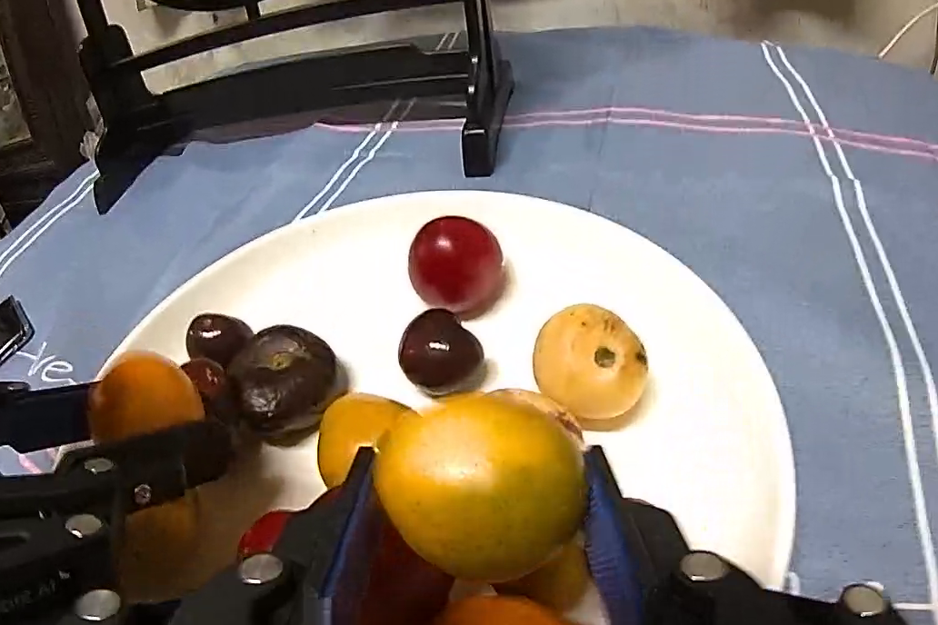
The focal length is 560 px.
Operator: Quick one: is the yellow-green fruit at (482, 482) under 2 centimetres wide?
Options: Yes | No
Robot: No
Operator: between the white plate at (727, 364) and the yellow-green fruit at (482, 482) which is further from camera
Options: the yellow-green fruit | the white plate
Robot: the white plate
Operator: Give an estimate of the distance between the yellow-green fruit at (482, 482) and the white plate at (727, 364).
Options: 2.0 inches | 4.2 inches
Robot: 4.2 inches
